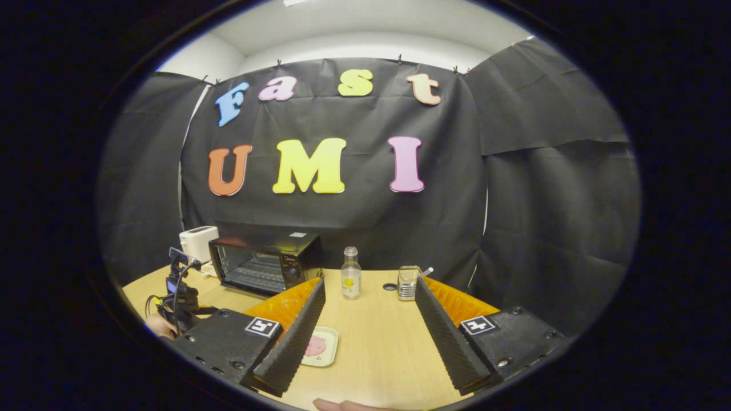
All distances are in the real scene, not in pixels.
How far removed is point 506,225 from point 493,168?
32.7cm

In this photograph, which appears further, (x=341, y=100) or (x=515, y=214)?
(x=341, y=100)

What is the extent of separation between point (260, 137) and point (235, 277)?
748 mm

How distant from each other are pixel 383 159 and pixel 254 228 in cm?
69.7

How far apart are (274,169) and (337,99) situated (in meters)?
0.512

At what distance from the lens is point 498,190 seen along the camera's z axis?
0.711 metres

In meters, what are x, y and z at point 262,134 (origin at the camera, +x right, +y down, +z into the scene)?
(-0.531, -0.437, 0.756)

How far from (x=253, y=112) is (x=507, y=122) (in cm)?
130.0

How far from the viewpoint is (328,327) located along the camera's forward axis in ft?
1.244

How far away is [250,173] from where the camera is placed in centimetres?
76.7

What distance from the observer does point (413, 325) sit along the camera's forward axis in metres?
0.390

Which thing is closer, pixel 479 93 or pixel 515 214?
pixel 515 214

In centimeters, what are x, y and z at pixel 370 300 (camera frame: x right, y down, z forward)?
(1.2, 33.7, 53.1)

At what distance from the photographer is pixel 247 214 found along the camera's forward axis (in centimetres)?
78.3

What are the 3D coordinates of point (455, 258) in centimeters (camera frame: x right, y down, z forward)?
(46.3, 28.9, 84.7)

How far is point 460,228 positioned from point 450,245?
0.108 meters

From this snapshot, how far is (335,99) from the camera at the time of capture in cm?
77.1

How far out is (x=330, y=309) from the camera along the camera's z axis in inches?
18.51

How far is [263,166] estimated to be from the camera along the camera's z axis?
770 mm

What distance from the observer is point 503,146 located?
0.630m
